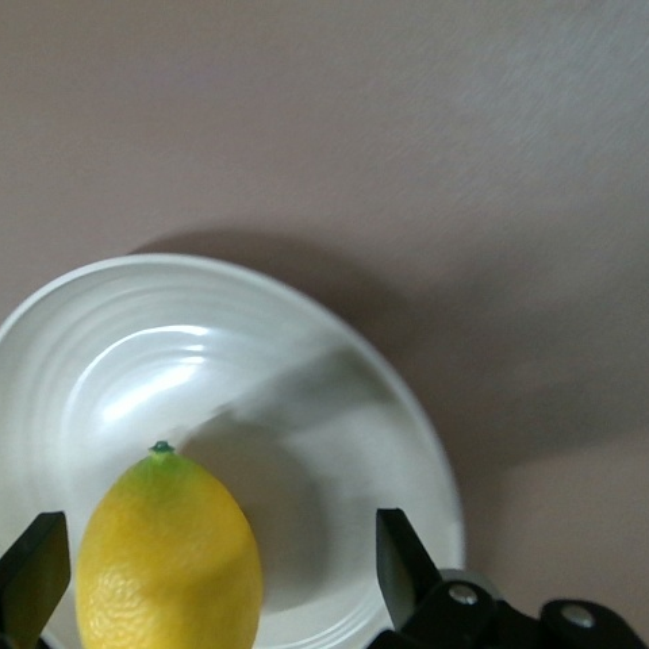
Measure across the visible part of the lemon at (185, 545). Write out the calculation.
Actual span ≈ 5.5 cm
Endpoints: (81, 545), (256, 545)
Span in pixels = 256 − 81 = 175 px
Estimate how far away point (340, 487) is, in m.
0.186
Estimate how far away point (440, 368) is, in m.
0.177
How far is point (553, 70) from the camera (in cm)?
14.9
